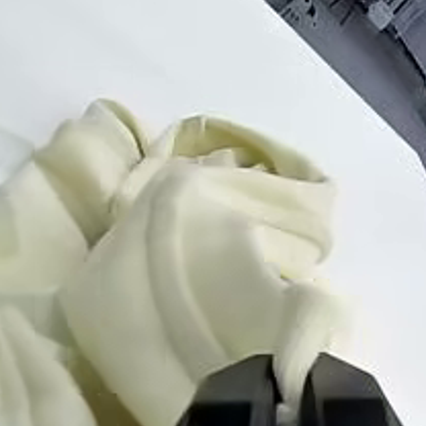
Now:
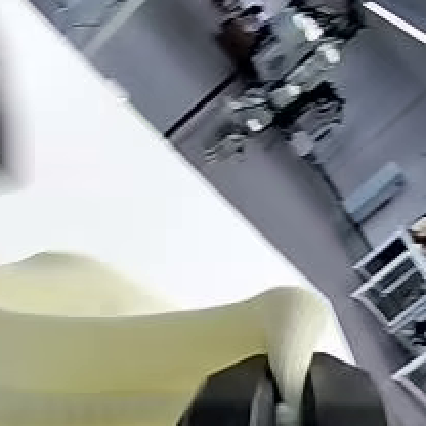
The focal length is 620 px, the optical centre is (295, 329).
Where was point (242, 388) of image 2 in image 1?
on the gripper
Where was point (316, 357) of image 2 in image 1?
on the gripper
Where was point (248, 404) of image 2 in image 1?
on the gripper
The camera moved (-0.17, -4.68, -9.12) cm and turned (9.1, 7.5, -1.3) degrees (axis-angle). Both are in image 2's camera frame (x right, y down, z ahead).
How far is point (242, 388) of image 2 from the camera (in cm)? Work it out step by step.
Match in image 1: it moves with the camera, so can't triangulate
Depth ~ 8.2 cm
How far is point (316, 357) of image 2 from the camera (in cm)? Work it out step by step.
Match in image 1: it moves with the camera, so can't triangulate
Depth ~ 9.3 cm
